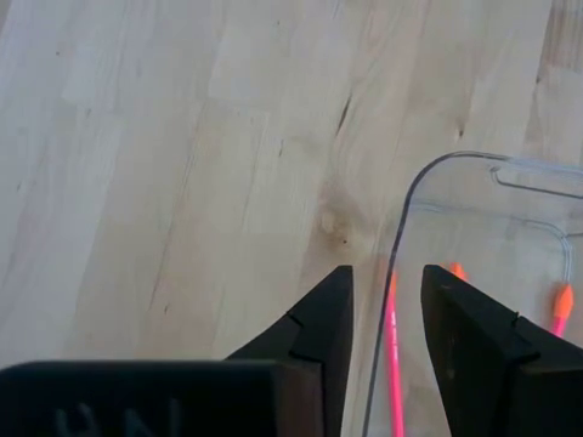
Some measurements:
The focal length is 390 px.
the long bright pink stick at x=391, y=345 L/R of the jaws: Right.
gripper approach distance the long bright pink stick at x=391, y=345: 14 cm.
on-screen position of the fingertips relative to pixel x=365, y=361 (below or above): Above.
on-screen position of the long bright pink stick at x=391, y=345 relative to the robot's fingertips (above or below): Below.
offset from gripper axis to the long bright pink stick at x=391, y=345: Right by 2 cm; down by 13 cm.
